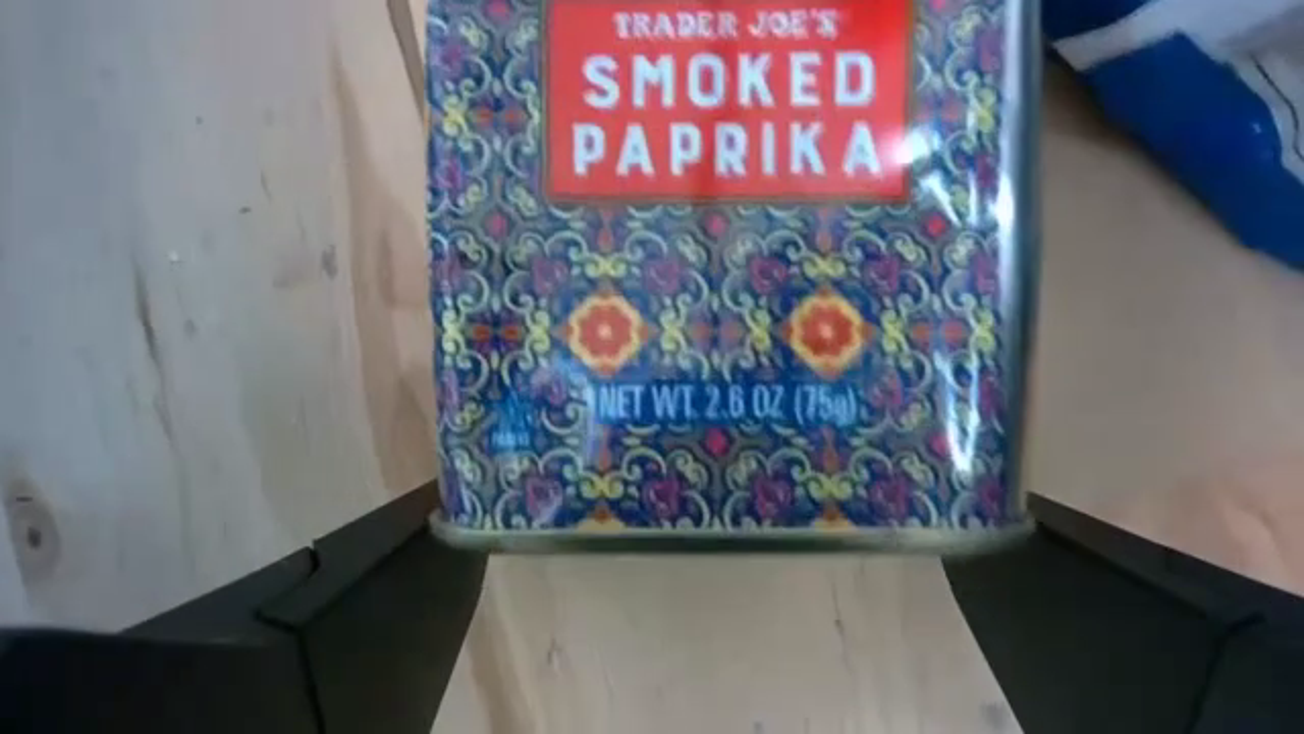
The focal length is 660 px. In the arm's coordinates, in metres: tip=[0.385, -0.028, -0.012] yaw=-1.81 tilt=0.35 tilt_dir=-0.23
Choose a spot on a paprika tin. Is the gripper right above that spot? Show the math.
Paprika tin: pixel (724, 266)
Spot straight below the gripper: (718, 488)
Gap right in the picture ~ -0.002 m
Gap up in the picture ~ 0.029 m
Picture right, in the arm's axes = (cos(yaw), sin(yaw)) = (cos(-1.81), sin(-1.81)) = (-0.237, -0.972)
Picture up, in the arm's axes = (-sin(yaw), cos(yaw)) = (0.972, -0.237)
Move = gap right * picture right + gap up * picture up = -0.002 * (-0.237, -0.972) + 0.029 * (0.972, -0.237) = (0.029, -0.005) m
New position = tip + move = (0.385, -0.028) + (0.029, -0.005) = (0.414, -0.033) m
Distance to move = sqrt(0.029**2 + (-0.005)**2) = 0.029 m
Lined up (within 0.02 m)? 0.029 >= 0.02, so no
